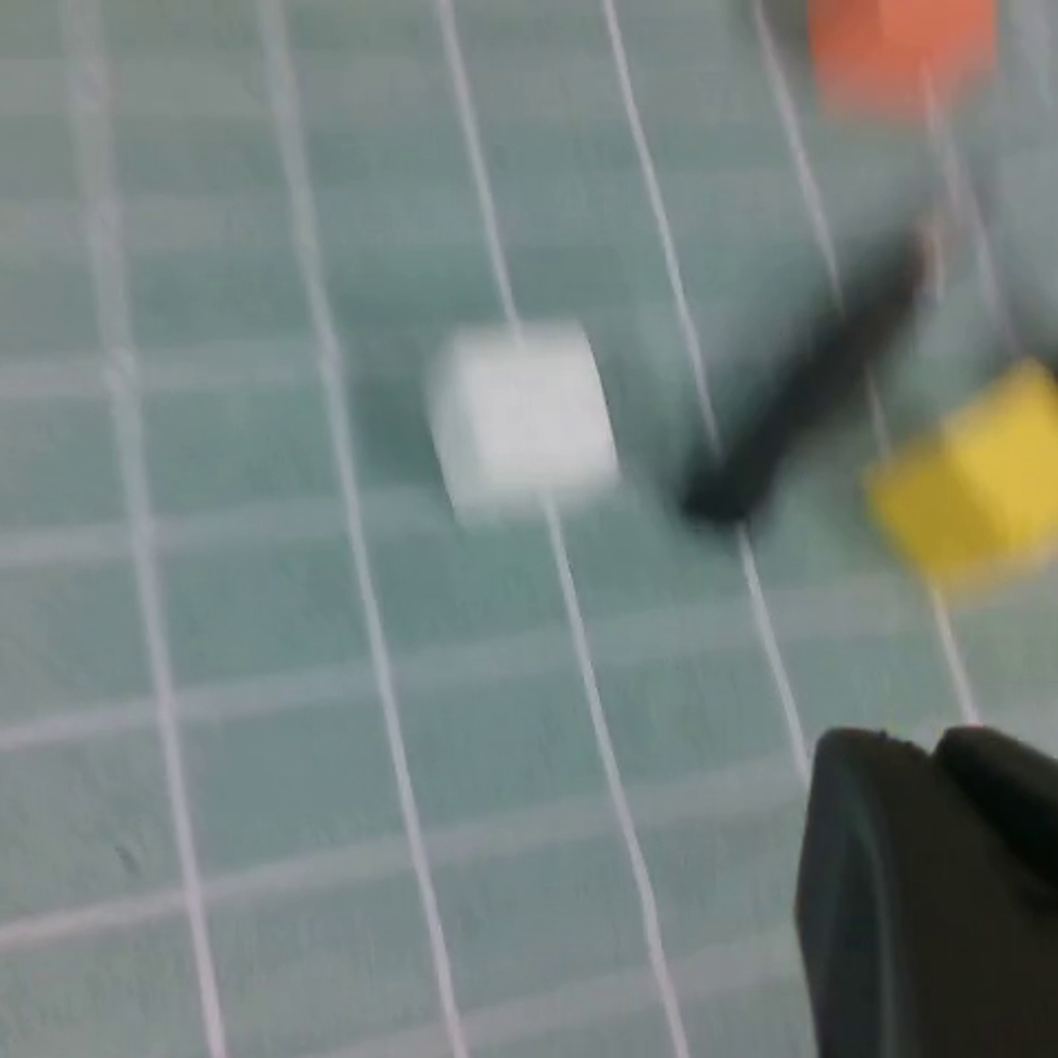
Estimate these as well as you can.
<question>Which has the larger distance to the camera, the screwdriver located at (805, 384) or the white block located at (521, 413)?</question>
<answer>That would be the screwdriver.</answer>
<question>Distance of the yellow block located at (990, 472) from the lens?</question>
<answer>Around 32.4 cm.</answer>
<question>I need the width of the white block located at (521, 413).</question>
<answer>I'd estimate 4.2 cm.</answer>
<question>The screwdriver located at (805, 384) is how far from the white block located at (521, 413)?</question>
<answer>About 9.7 cm, straight-line.</answer>
